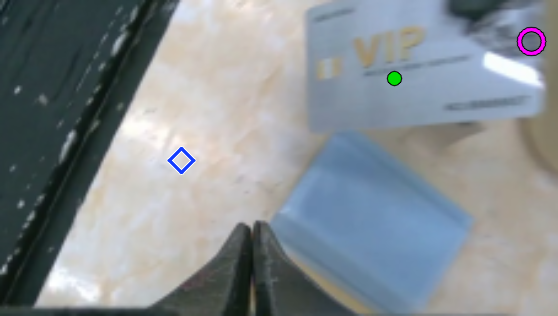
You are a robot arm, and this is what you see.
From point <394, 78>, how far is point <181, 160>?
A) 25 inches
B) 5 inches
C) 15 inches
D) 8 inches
B)

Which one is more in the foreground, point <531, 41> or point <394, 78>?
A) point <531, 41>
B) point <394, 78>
A)

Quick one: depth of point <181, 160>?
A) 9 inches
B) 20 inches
A)

